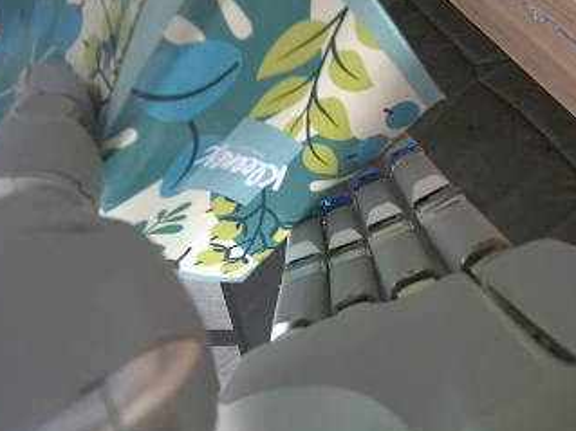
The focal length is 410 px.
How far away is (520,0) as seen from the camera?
436 mm

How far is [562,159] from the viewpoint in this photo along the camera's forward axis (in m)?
0.588

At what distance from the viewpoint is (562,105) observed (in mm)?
601

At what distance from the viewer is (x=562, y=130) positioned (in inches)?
23.44

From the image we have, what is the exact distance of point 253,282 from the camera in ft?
3.312

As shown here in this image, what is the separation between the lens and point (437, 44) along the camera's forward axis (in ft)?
2.569

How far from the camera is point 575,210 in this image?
22.22 inches

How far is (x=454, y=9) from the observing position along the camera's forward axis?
0.770m

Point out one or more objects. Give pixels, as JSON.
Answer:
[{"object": "printed box", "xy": [222, 78]}]
